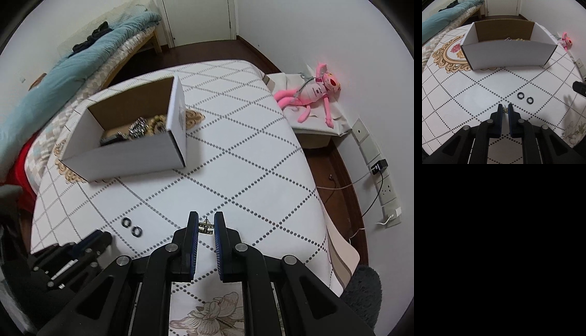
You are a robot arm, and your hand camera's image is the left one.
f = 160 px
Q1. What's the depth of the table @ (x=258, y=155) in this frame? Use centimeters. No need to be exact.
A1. Approx. 20 centimeters.

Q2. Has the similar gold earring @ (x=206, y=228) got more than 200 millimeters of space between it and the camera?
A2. Nope.

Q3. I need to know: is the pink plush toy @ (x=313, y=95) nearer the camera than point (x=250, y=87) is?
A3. Nope.

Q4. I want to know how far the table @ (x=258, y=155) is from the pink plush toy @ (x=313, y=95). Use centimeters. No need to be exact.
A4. Approx. 63 centimeters.

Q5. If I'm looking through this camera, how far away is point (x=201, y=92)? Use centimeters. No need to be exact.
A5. Approx. 29 centimeters.

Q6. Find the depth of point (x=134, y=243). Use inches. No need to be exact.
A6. Approx. 7 inches.

